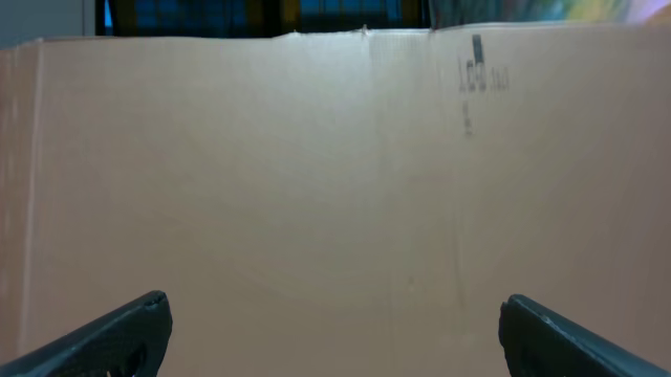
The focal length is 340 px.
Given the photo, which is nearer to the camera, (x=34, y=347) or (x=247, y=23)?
(x=34, y=347)

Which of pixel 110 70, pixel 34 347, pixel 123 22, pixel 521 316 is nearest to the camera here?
pixel 521 316

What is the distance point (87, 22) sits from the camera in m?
2.189

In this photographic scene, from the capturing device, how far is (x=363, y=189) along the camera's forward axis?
67.4cm

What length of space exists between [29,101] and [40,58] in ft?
0.289

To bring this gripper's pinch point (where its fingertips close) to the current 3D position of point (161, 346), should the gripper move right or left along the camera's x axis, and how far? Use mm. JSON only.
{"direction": "left", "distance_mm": 46}

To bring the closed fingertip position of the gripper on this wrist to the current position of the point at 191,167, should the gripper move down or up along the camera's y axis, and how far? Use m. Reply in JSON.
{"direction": "up", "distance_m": 0.077}

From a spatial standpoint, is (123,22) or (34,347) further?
(123,22)

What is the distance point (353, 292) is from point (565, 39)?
73.6 centimetres

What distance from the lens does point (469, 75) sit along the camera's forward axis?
72.9 centimetres

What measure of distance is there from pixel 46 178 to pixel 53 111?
12.9 cm

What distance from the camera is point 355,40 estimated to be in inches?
28.13

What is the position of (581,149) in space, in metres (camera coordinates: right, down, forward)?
(0.531, -0.088, 0.733)

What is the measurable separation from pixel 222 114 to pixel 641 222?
2.976 feet

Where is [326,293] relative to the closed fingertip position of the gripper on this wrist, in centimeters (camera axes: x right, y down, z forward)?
(-1.8, 16.3, 54.7)

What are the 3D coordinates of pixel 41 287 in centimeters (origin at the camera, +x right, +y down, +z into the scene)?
(-52.3, 17.4, 59.6)

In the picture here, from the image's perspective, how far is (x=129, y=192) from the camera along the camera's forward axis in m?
0.633

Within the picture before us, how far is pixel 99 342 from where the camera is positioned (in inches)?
2.64

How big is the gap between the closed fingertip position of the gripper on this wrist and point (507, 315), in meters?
0.048

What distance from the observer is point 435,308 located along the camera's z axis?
65.9cm

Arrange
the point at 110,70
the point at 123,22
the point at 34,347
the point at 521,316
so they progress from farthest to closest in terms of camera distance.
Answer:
the point at 123,22 > the point at 110,70 > the point at 34,347 > the point at 521,316

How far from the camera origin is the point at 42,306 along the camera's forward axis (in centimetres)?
59.3

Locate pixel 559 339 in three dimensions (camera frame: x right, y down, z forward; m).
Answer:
(0.047, 0.032, 0.071)

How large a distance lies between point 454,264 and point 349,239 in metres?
0.215

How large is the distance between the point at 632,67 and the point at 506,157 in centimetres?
38.9

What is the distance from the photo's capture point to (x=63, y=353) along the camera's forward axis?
6.0cm

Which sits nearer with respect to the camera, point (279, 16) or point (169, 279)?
point (169, 279)
